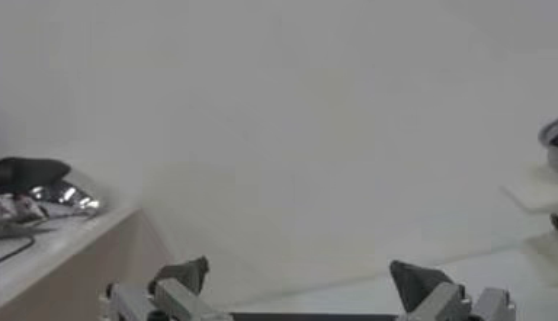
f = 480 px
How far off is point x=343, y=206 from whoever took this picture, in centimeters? 67 cm
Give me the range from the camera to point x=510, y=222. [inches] 26 in
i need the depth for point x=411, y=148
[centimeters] 65 cm
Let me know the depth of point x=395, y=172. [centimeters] 66 cm
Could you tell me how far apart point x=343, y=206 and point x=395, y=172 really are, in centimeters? 9 cm
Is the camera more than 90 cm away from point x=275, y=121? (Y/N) N
